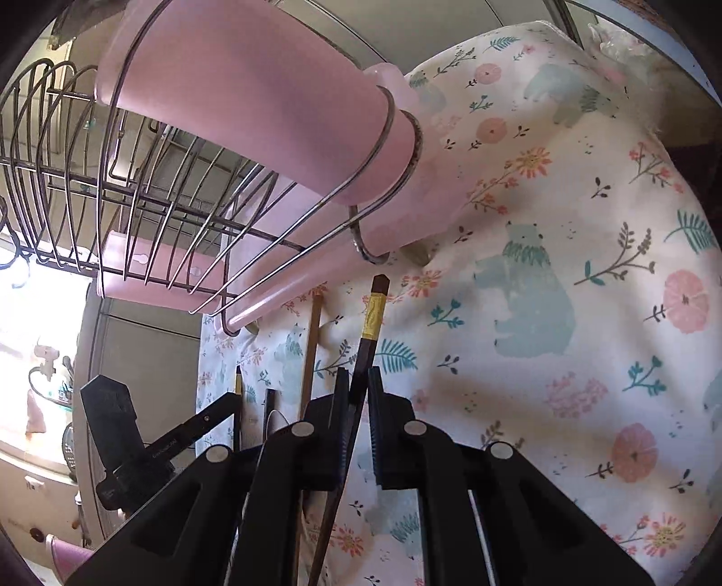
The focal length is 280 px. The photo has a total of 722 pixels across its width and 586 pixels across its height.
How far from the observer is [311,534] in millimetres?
140

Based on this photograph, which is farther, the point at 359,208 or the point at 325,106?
the point at 359,208

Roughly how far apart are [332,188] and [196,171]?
1130 millimetres

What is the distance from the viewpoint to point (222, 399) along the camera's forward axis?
236mm

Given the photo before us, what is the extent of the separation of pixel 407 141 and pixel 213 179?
3.763 ft

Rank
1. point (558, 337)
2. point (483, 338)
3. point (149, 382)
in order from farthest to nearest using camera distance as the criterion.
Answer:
point (149, 382) → point (483, 338) → point (558, 337)

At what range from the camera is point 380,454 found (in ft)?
0.241

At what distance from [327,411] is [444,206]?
0.097 meters

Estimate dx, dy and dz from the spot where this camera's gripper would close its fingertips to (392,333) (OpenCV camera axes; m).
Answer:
(0.017, -0.022, 0.019)

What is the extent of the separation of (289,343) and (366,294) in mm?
78

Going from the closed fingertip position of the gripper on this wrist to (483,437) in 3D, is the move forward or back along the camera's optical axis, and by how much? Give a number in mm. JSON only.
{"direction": "back", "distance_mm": 31}

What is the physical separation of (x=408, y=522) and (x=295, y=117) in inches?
7.03

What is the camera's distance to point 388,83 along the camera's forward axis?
0.475ft

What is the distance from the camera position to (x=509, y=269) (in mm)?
111

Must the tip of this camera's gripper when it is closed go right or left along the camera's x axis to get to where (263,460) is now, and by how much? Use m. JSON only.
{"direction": "left", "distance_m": 0.027}

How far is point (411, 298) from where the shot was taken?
0.145 meters

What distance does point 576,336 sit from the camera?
0.273 ft

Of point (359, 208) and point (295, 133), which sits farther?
point (359, 208)

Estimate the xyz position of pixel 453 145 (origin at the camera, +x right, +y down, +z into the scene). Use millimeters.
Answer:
(58, -100, 145)

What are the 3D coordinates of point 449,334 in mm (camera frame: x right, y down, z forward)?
(42, 13, 126)

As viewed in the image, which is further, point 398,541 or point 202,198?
point 202,198

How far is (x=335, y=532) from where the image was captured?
5.17 inches

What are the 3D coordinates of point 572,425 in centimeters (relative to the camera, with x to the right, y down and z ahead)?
(8.0, 4.4, 7.4)

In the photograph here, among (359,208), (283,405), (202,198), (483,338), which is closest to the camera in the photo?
(483,338)

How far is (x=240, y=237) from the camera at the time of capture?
5.17 inches

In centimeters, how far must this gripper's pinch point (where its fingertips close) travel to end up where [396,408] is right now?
3.7

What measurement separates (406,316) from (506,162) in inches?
3.91
